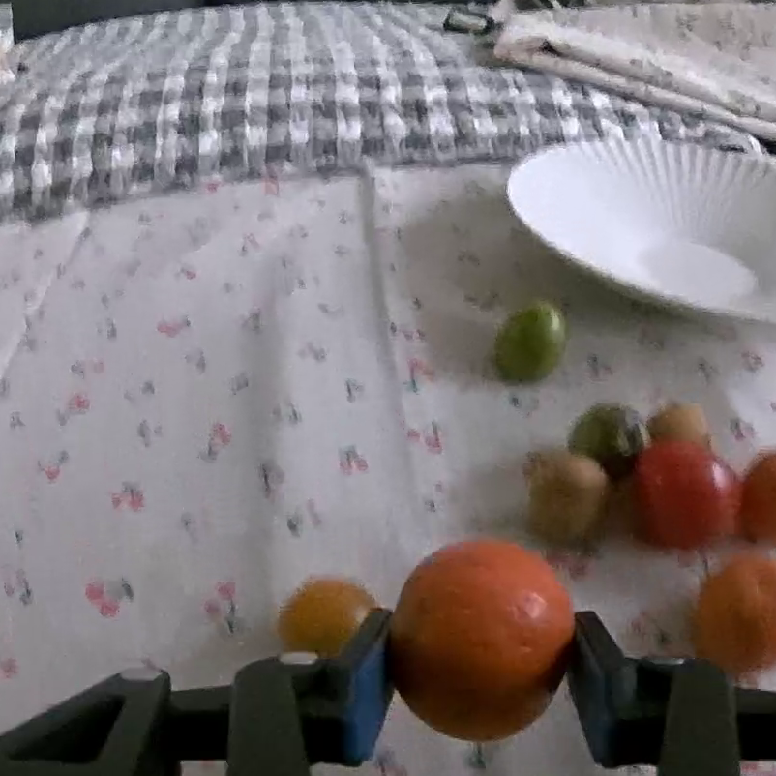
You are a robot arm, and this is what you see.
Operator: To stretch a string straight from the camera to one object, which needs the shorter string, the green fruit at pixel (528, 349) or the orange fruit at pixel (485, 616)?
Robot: the orange fruit
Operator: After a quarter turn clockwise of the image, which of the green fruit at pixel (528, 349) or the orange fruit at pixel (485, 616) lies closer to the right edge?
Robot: the green fruit
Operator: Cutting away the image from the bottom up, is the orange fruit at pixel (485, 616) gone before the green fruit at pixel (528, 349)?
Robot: yes
